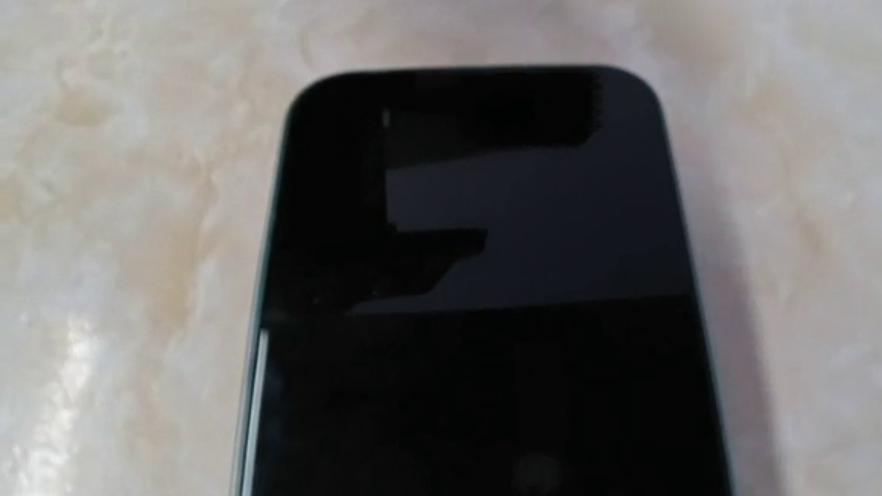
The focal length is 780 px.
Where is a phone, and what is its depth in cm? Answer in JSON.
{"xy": [484, 493], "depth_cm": 10.4}
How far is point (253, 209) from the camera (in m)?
0.201
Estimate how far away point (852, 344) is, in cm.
20.3
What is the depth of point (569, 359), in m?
0.115
